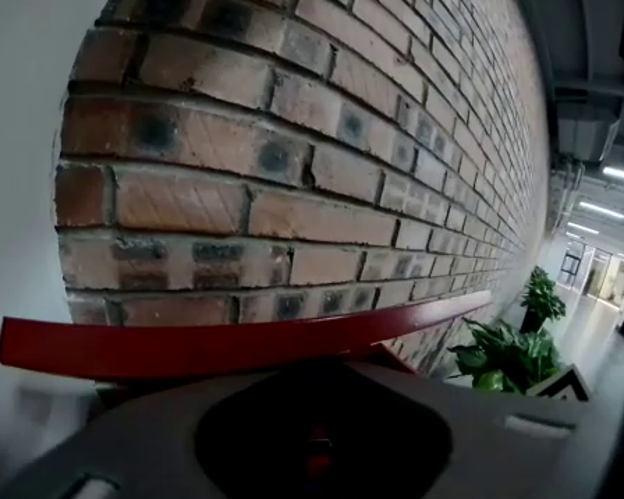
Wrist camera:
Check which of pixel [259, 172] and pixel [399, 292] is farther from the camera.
Pixel [399, 292].
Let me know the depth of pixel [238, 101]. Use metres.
0.169 meters.
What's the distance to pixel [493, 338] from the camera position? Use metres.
0.538 meters.
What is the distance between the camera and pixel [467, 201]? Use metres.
0.467 meters.
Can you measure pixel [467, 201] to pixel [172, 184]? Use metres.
0.612 meters.
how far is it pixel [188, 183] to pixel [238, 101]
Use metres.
0.089 meters.
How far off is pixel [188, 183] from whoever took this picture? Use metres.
0.171 meters.
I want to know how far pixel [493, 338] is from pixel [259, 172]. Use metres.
0.831 meters.
